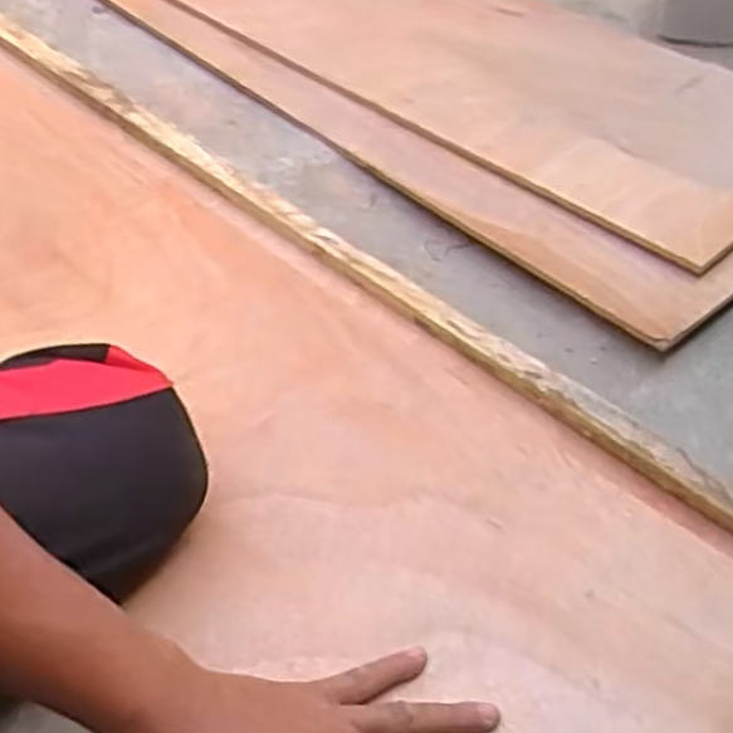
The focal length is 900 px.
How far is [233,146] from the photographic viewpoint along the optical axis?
2.993ft

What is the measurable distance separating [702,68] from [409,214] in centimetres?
36.9

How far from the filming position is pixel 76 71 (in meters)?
0.940

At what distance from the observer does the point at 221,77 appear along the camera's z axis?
977 mm

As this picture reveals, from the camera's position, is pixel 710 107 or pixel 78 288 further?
pixel 710 107

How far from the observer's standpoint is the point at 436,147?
2.827 feet

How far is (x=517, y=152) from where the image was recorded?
2.824 feet

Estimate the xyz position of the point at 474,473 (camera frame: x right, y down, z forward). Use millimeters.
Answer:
(72, 72, 601)

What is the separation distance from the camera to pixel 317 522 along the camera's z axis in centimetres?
58.3

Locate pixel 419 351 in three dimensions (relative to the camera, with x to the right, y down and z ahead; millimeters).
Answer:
(41, -12, 693)

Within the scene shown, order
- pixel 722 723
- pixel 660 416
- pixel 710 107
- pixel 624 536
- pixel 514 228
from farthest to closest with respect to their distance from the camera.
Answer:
pixel 710 107, pixel 514 228, pixel 660 416, pixel 624 536, pixel 722 723

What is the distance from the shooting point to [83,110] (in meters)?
0.915

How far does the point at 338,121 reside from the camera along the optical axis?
0.900 metres

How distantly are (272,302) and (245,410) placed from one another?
112 millimetres

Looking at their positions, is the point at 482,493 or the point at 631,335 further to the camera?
the point at 631,335

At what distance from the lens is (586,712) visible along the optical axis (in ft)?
1.584

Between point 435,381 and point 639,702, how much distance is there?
27.0 centimetres

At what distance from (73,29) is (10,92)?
6.75 inches

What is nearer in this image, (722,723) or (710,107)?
(722,723)

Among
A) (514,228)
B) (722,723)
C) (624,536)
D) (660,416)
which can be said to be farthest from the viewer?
(514,228)

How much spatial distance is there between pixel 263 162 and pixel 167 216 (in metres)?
0.140

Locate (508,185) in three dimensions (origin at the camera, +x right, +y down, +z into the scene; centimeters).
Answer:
(13.0, -16.6, 82.5)

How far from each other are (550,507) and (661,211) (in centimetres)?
31.6
